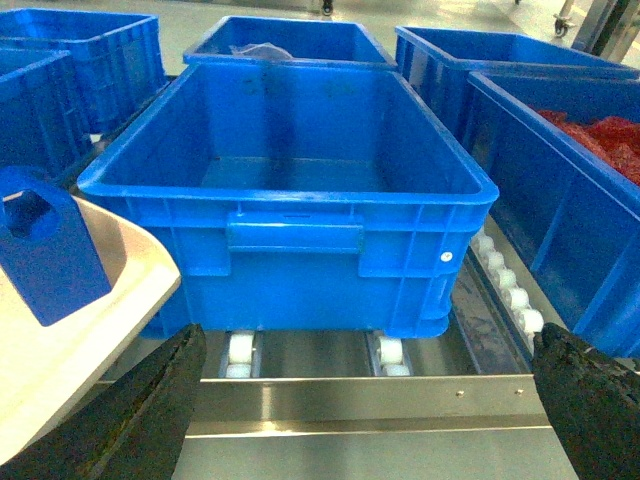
In the direction the fingers point, how far is the large blue crate located at (x=303, y=210) ahead of the jaws?
Answer: Depth-wise, along the approach, the large blue crate located at (x=303, y=210) lies in front of the fingers by 19.4 centimeters.
Determine the left-right offset of the large blue crate located at (x=303, y=210) from the fingertips.
Answer: Relative to the jaws, the side-to-side position of the large blue crate located at (x=303, y=210) is 2.9 centimeters left.
